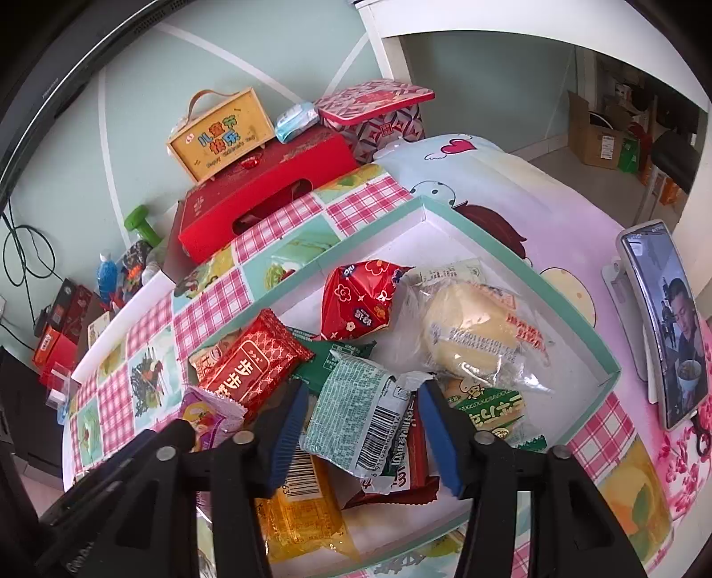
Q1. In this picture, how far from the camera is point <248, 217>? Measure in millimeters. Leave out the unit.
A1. 415

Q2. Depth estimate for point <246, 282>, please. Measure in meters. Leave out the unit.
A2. 0.299

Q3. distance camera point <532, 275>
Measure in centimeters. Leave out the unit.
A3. 16.9

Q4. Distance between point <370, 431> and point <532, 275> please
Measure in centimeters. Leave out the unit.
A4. 15.3

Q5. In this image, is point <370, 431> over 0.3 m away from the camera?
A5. No

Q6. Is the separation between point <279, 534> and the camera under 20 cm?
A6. Yes

